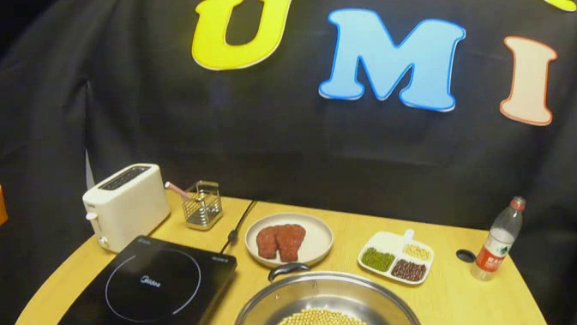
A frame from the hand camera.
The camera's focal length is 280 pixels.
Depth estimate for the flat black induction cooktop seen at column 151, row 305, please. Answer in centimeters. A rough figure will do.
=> 35
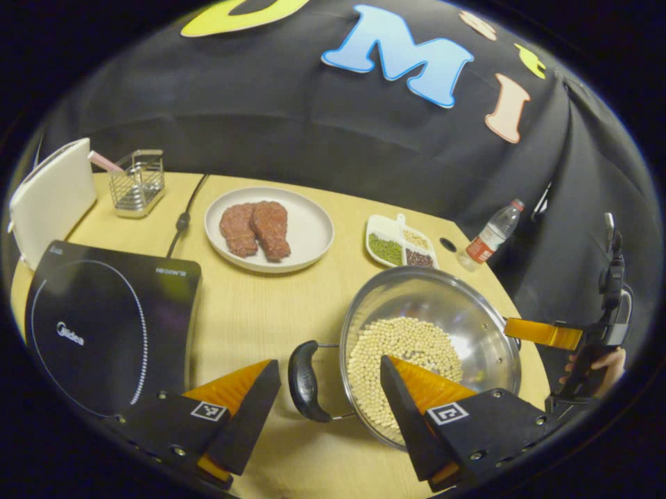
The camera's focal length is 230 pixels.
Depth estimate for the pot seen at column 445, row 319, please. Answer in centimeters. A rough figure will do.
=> 29
